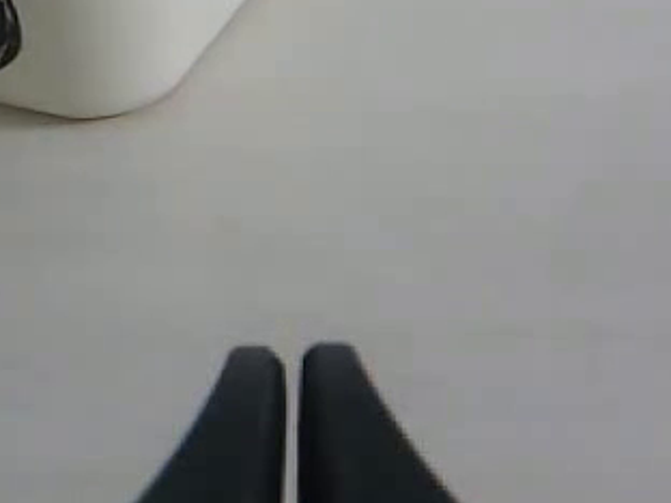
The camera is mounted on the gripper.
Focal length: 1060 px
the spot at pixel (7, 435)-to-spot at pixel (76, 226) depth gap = 2.9 inches
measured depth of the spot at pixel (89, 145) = 17.7 inches
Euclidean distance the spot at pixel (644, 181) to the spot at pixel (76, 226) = 9.0 inches
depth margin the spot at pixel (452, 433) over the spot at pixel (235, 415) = 9.5 inches
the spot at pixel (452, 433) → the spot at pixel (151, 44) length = 8.4 inches
